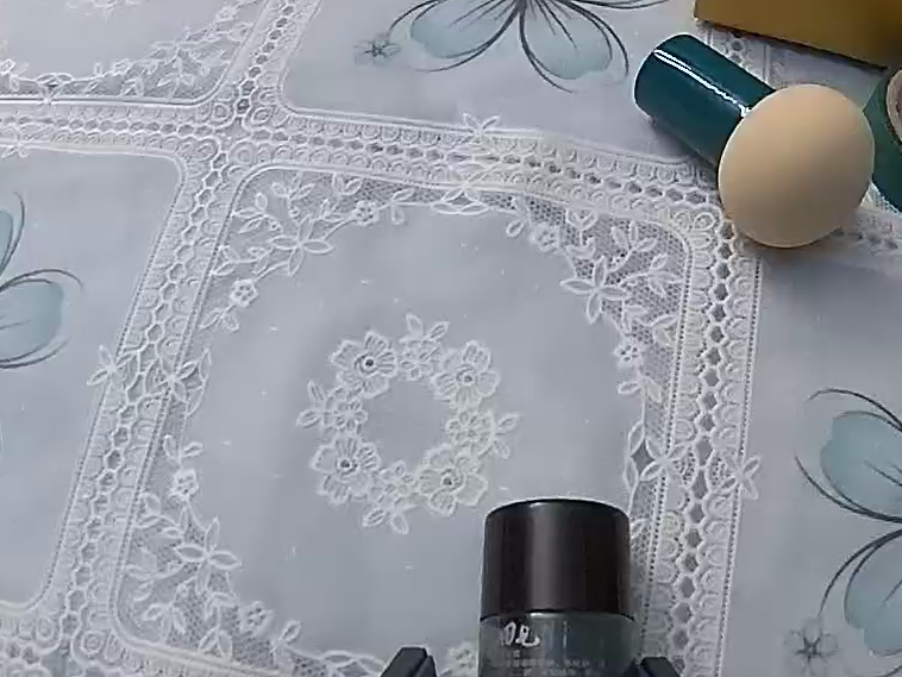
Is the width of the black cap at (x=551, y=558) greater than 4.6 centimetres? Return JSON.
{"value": false}
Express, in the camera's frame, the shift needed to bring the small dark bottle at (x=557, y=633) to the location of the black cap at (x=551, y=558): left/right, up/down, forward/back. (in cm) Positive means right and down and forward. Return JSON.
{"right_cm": -0.1, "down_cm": -1.2, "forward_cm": 0.5}
